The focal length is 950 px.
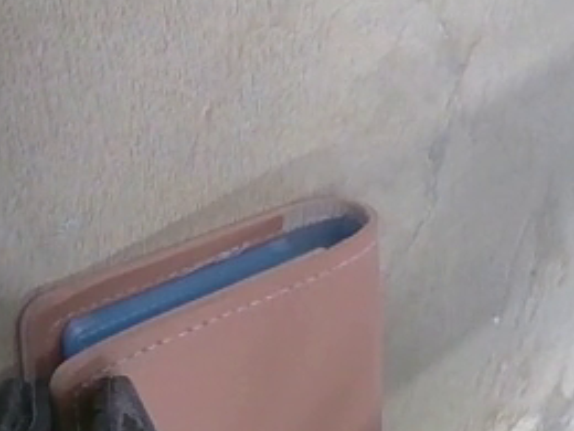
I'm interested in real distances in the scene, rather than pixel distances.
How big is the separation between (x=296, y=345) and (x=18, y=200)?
6.1 centimetres

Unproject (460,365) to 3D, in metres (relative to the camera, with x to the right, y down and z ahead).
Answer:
(0.044, 0.040, 0.261)

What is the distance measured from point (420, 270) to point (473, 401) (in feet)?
0.19

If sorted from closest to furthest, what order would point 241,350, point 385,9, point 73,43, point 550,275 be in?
1. point 73,43
2. point 241,350
3. point 385,9
4. point 550,275

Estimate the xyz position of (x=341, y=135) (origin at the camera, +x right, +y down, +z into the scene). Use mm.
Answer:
(10, -16, 195)

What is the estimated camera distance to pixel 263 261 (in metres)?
0.18

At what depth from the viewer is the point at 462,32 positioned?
0.22 m

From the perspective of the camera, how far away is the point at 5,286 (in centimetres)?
14.3

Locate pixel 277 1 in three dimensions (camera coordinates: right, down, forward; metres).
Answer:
(-0.002, -0.038, 0.171)

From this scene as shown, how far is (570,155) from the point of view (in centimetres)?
27.2

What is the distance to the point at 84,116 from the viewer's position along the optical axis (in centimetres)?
14.6

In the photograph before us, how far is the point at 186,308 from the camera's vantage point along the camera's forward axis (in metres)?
0.16

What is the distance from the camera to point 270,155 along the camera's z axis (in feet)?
0.59

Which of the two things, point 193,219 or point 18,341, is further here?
point 193,219

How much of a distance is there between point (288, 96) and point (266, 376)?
0.170ft

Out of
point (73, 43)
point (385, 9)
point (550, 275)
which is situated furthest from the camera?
point (550, 275)

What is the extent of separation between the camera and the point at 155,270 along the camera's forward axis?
0.545ft

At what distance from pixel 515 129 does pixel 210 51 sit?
0.11m

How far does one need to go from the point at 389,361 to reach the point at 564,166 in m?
0.08

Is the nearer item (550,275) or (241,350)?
(241,350)

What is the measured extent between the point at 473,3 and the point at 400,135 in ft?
0.11

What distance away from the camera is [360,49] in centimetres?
19.2
